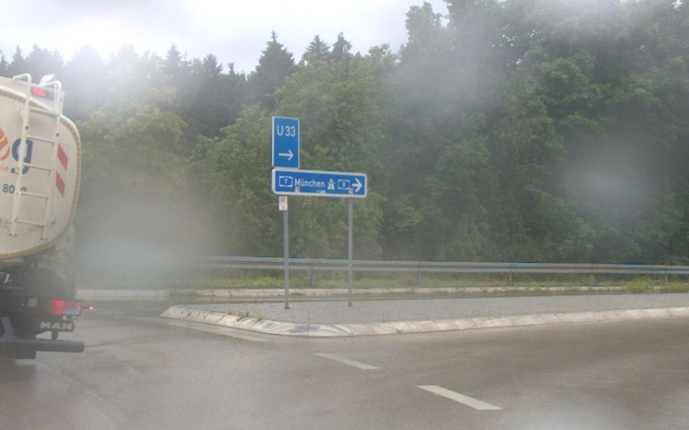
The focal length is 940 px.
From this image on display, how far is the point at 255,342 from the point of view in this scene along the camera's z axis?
17.5 metres

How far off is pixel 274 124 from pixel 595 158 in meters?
24.9

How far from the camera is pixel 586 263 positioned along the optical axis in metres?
33.7

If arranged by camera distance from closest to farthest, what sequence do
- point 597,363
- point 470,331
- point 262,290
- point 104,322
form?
point 104,322 → point 597,363 → point 470,331 → point 262,290

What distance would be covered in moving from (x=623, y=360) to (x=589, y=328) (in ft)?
17.5

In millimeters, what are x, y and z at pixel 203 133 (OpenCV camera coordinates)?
(-2596, -1427, 17469)

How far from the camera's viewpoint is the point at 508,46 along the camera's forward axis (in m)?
40.9

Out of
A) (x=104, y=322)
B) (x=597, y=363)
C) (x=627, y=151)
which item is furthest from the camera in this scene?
(x=627, y=151)

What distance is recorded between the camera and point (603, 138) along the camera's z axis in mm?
39245

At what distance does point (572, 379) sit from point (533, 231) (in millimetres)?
30979

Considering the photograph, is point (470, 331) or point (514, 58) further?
point (514, 58)

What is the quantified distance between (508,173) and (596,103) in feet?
15.8

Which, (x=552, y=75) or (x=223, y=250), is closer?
(x=223, y=250)

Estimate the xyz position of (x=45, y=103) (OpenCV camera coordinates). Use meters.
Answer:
(-3.10, -1.10, 9.88)

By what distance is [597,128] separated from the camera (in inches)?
1494

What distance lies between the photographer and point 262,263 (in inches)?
696

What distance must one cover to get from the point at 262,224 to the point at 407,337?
3.46m

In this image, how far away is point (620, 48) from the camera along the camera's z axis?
3999cm

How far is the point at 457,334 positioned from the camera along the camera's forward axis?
15902mm

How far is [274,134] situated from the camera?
686 inches

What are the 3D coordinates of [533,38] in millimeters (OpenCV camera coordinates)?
(8029, -7179, 40194)

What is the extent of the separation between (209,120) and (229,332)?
374 cm

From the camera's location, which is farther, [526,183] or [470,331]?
[526,183]
